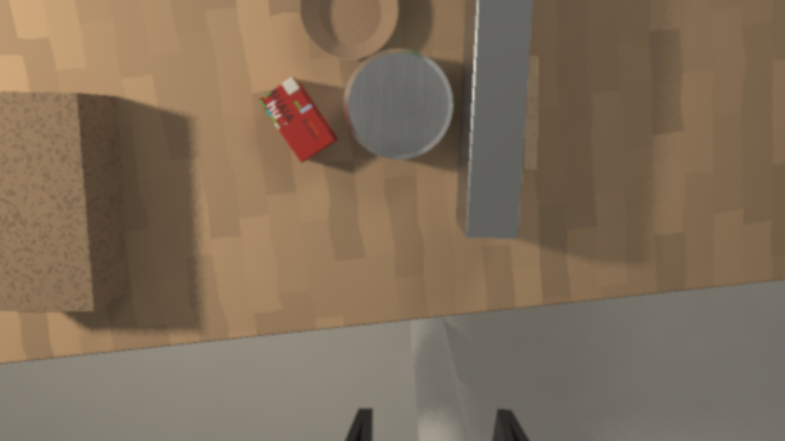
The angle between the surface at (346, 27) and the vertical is 90 deg.
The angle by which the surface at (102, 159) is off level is 90 deg.
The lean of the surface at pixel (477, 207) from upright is 90 deg.
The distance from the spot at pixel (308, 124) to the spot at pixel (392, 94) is 7.0 centimeters.
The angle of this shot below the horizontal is 78 deg.
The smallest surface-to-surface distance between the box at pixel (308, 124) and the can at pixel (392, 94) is 1.5 centimeters.
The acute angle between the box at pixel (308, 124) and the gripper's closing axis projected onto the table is 56 deg.
